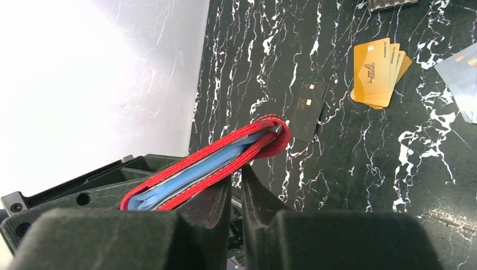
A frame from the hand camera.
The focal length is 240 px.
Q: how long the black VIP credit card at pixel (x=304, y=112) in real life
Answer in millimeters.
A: 113 mm end to end.
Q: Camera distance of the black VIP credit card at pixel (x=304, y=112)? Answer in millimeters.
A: Estimated at 486 mm.
